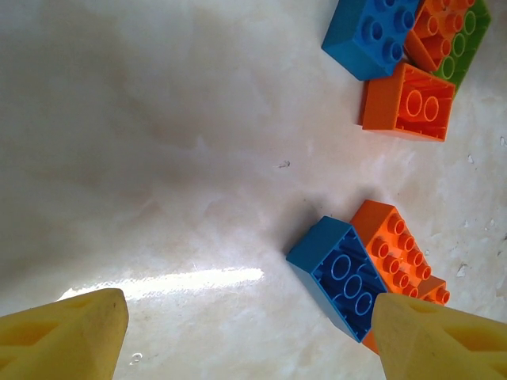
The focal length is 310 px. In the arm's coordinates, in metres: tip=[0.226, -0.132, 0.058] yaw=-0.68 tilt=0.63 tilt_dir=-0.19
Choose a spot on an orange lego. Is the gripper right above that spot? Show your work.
Orange lego: pixel (409, 103)
Spot straight below the gripper: (192, 257)
Gap right in the image ~ 0.112 m
Gap up in the image ~ 0.068 m
Image right, in the arm's axes = (cos(yaw), sin(yaw)) = (cos(-0.68), sin(-0.68)) = (0.778, -0.629)
Image up, in the arm's axes = (-sin(yaw), cos(yaw)) = (0.629, 0.778)
Move = gap right * image right + gap up * image up = 0.112 * (0.778, -0.629) + 0.068 * (0.629, 0.778) = (0.130, -0.018) m
New position = tip + move = (0.226, -0.132) + (0.130, -0.018) = (0.356, -0.150) m
Distance to move = sqrt(0.130**2 + (-0.018)**2) = 0.131 m
Lined up (within 0.02 m)? 0.131 >= 0.02, so no
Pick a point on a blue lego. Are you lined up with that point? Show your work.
Blue lego: pixel (368, 29)
Spot straight below the gripper: (192, 257)
Gap right in the image ~ 0.071 m
Gap up in the image ~ 0.095 m
Image right, in the arm's axes = (cos(yaw), sin(yaw)) = (cos(-0.68), sin(-0.68)) = (0.778, -0.629)
Image up, in the arm's axes = (-sin(yaw), cos(yaw)) = (0.629, 0.778)
Move = gap right * image right + gap up * image up = 0.071 * (0.778, -0.629) + 0.095 * (0.629, 0.778) = (0.115, 0.029) m
New position = tip + move = (0.226, -0.132) + (0.115, 0.029) = (0.341, -0.103) m
Distance to move = sqrt(0.115**2 + 0.029**2) = 0.119 m
Lined up (within 0.02 m)? 0.119 >= 0.02, so no
